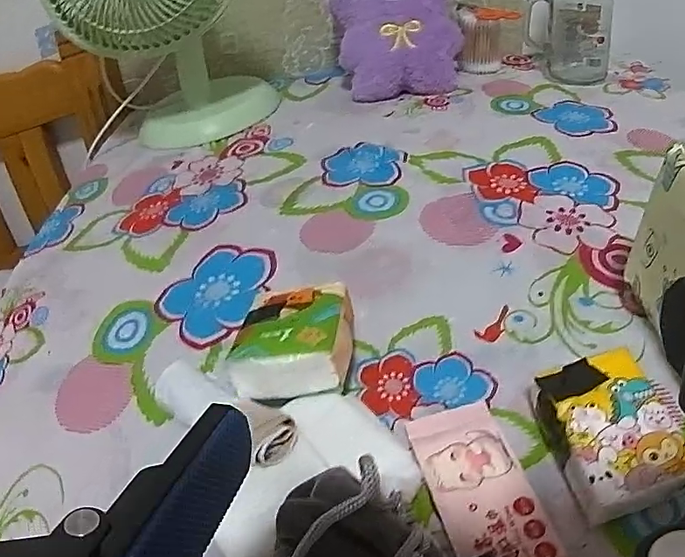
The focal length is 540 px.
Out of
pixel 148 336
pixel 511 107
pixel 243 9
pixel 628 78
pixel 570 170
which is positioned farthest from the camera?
pixel 243 9

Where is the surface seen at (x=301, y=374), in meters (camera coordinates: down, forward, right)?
(0.044, 0.247, -0.020)

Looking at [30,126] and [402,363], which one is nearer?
[402,363]

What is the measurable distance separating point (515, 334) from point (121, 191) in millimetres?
400

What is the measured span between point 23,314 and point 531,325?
0.365m

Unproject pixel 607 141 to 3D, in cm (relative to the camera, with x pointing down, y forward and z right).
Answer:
(-12.8, 44.1, 24.1)

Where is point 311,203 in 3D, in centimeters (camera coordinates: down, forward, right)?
(-5.8, 42.1, -2.5)

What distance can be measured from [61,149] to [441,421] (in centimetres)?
74.4

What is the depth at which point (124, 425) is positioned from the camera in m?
0.276

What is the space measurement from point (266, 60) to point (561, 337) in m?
0.572

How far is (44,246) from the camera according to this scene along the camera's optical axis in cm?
44.4

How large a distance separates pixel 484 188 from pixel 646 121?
22.6 cm

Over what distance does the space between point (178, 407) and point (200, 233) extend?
7.32 inches

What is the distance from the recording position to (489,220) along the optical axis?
36.7 cm

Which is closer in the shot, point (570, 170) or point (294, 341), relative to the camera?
point (294, 341)

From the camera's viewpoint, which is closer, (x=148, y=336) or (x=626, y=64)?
(x=148, y=336)

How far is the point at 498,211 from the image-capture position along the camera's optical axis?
1.230 feet

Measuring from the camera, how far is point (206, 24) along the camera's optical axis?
479 mm

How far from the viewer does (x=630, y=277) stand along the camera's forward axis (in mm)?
270

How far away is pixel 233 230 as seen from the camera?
40.9cm

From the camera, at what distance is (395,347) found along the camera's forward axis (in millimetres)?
290

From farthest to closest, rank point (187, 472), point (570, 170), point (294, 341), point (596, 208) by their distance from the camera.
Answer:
1. point (570, 170)
2. point (596, 208)
3. point (294, 341)
4. point (187, 472)

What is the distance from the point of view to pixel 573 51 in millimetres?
536
